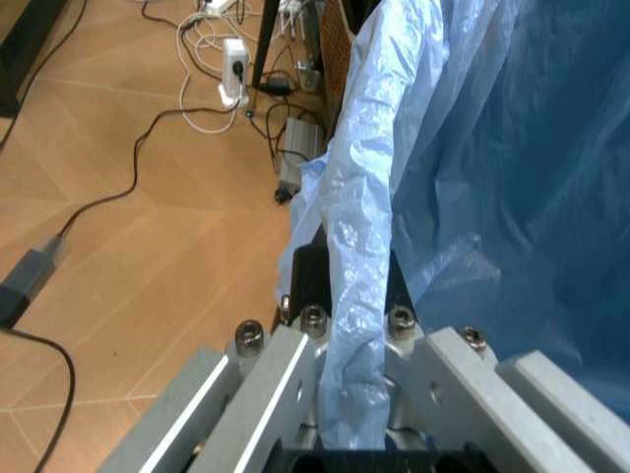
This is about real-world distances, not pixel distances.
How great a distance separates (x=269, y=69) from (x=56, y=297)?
39.27 inches

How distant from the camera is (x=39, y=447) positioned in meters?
0.580

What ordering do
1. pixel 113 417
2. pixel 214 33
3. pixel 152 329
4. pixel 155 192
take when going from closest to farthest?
pixel 113 417
pixel 152 329
pixel 155 192
pixel 214 33

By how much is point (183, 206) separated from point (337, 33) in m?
0.663

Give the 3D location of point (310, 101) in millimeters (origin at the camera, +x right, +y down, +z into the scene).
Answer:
(-15, -436, 1324)

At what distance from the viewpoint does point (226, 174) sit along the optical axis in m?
1.015

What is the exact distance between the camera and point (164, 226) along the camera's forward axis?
2.844ft

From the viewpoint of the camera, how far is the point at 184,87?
45.80 inches

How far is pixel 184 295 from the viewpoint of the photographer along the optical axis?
2.594 ft

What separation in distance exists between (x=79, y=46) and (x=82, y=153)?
43.0 cm

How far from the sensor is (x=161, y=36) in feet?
4.192

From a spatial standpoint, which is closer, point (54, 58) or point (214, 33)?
point (54, 58)

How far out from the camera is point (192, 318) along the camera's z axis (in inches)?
30.17

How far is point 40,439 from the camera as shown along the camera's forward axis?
0.585 meters

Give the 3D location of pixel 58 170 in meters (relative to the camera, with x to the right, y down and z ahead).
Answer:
(-0.700, -0.144, 0.862)

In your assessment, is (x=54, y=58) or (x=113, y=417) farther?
(x=54, y=58)

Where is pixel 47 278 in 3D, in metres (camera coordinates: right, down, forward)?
(-0.609, 0.063, 0.720)

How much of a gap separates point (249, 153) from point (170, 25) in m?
0.649

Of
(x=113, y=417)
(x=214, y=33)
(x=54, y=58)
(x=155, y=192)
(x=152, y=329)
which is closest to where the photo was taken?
(x=113, y=417)

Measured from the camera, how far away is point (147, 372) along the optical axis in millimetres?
686

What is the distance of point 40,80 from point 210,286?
2.583ft

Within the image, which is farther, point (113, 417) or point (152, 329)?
point (152, 329)

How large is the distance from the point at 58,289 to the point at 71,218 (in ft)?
0.521
